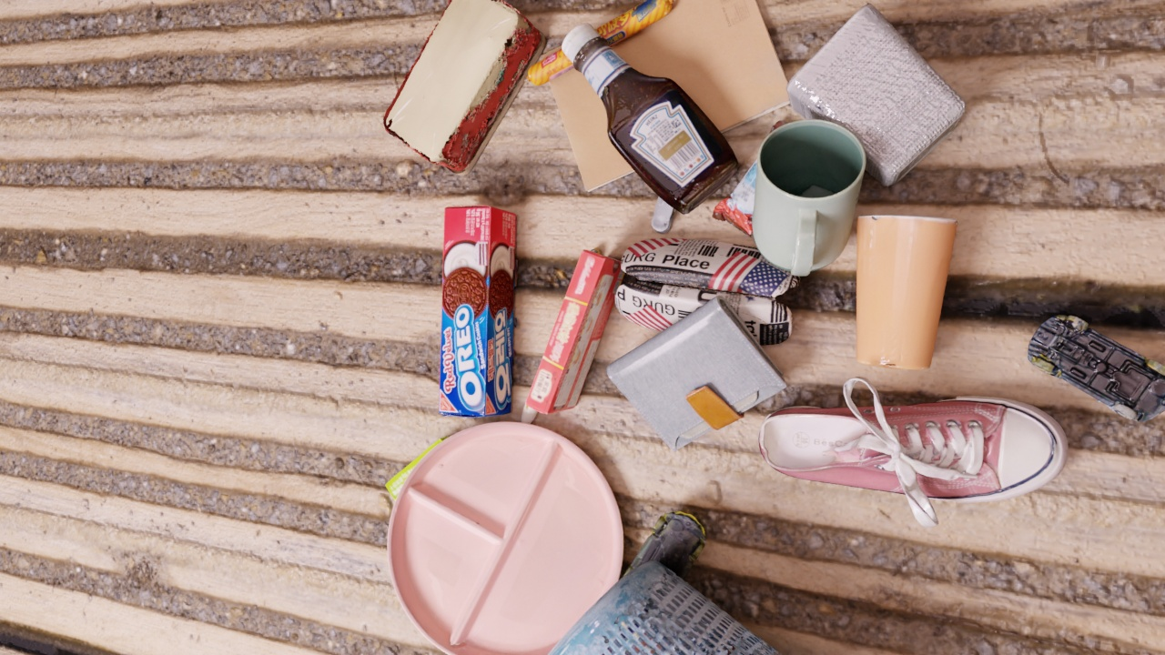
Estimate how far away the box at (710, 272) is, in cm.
75.9
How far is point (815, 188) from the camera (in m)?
0.637
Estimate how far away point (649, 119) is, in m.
0.737
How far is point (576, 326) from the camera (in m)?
0.770
